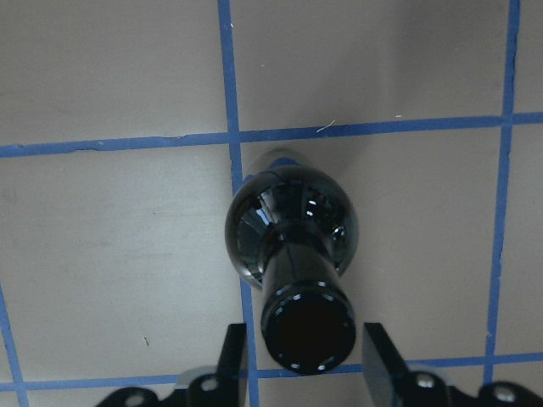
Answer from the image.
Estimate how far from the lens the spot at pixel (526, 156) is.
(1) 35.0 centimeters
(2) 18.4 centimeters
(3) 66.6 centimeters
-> 1
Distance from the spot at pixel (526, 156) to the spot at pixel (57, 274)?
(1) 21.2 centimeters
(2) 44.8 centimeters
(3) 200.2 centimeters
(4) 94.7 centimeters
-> 2
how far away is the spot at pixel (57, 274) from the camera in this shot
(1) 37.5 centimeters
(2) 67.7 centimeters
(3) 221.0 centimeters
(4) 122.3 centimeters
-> 1
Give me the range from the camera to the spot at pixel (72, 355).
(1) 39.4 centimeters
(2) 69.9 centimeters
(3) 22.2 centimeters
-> 1
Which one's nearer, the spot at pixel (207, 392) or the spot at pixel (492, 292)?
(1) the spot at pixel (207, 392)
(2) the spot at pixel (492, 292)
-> 1
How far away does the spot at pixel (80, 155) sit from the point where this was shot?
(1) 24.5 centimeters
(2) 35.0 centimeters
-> 2
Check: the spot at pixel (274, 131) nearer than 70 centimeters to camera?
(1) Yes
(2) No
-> 1
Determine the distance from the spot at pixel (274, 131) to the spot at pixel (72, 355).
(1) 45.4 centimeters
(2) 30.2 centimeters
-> 2
